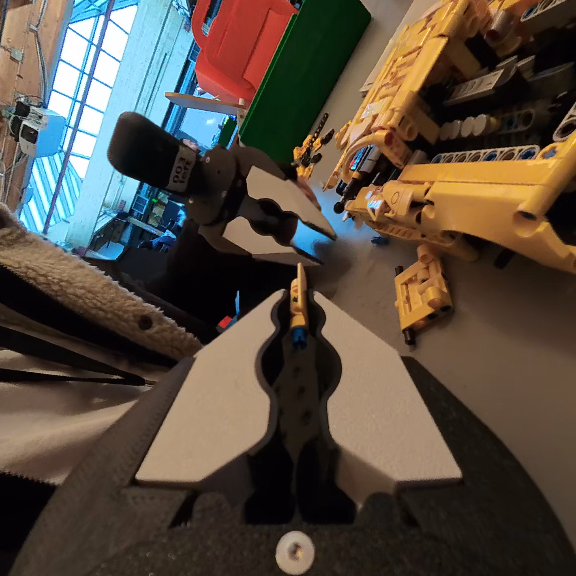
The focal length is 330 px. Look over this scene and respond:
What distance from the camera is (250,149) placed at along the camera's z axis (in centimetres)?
31.0

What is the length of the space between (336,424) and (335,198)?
1.092ft

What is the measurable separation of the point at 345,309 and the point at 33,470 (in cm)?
24.7

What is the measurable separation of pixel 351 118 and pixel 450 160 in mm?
341

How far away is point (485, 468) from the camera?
0.06m

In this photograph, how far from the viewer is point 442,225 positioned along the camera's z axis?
0.14 m

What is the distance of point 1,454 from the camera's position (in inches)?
8.56

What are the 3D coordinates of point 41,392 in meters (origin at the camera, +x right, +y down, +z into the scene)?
(-0.205, 0.090, 0.275)

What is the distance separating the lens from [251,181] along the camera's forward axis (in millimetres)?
305

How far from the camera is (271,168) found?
0.29 m

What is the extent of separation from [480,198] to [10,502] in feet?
0.99

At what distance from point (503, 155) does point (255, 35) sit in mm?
1155

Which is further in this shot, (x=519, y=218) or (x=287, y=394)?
(x=287, y=394)

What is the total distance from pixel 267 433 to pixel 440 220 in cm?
11.5

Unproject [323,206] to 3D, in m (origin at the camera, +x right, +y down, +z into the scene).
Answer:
(0.045, -0.092, 0.398)

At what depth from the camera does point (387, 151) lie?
170mm

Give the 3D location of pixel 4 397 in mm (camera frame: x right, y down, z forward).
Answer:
(-221, 88, 259)

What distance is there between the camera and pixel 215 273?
43.7 centimetres

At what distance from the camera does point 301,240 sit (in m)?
0.41
